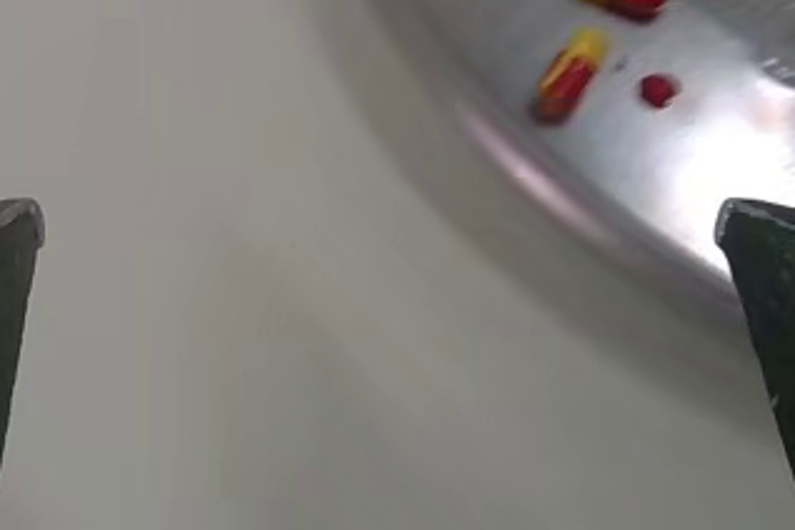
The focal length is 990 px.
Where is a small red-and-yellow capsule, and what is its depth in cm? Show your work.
Location: (563, 86)
Edge pixels: (543, 121), (593, 31)
Size in pixels = √((593 − 543)² + (121 − 31)²) = 103 px
Real size ≈ 2.1 cm
Distance = focal length × real size ÷ size in pixels = 990 × 2.1 ÷ 103 = 20.2 cm
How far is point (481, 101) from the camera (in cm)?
17.1
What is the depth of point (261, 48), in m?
0.207
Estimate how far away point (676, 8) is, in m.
0.202
